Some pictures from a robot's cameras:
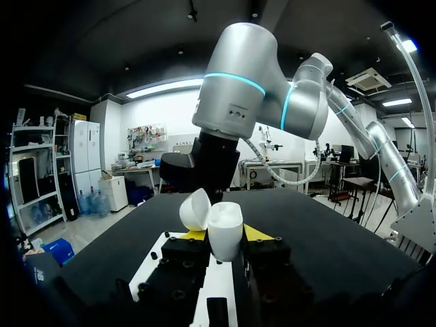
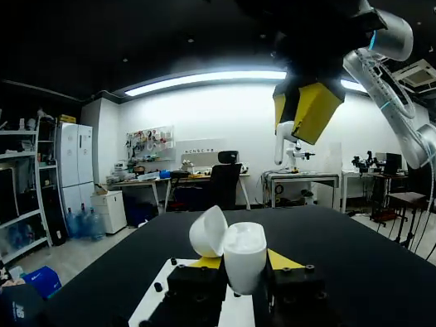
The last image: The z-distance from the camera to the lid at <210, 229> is 10.5 cm.
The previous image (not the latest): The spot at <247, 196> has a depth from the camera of 60.4 cm.
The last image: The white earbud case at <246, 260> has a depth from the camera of 8.4 cm.
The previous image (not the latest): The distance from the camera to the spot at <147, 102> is 291.6 cm.
